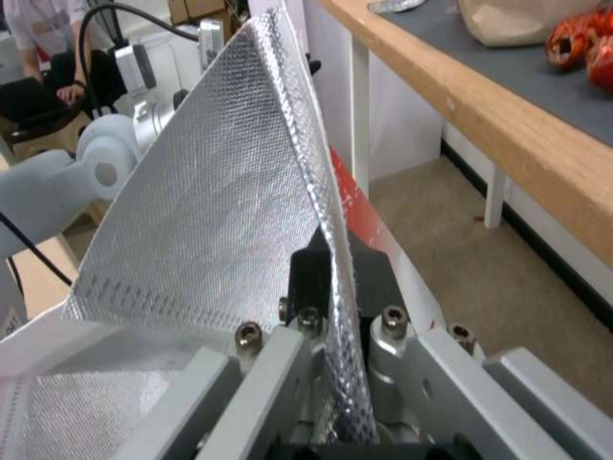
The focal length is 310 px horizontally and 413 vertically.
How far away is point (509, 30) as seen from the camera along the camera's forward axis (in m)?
0.275

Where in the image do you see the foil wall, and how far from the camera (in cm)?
(210, 210), 16.5 cm

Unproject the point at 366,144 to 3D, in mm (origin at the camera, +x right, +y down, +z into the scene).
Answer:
(181, -199, 963)

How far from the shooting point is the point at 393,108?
55.77 inches

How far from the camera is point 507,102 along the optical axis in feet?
0.742

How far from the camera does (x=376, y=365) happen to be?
93 millimetres

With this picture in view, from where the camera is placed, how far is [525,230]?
3.618ft

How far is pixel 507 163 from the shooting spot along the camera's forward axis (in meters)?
0.201

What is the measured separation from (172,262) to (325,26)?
123.7cm

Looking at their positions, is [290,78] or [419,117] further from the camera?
[419,117]

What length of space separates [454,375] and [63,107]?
6.521 feet

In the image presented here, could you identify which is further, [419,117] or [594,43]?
[419,117]

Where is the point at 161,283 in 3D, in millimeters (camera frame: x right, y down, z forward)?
(-79, 22, 165)

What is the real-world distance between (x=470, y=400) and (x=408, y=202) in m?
1.397

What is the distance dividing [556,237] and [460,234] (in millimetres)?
298

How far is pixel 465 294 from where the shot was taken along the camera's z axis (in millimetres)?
1029

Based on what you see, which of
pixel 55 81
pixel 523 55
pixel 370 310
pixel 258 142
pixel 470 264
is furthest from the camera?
pixel 55 81

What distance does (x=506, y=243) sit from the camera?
3.693ft
